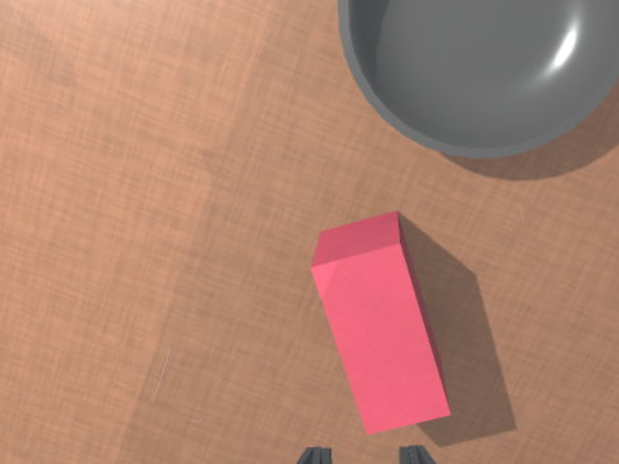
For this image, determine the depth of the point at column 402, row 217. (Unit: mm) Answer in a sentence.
The distance from the camera to the point at column 402, row 217 is 238 millimetres.
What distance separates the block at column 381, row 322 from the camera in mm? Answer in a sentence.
From the look of it, the block at column 381, row 322 is 210 millimetres from the camera.
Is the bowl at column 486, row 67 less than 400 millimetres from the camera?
yes
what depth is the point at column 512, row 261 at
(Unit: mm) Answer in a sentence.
The distance between the camera and the point at column 512, row 261 comes out to 239 millimetres.
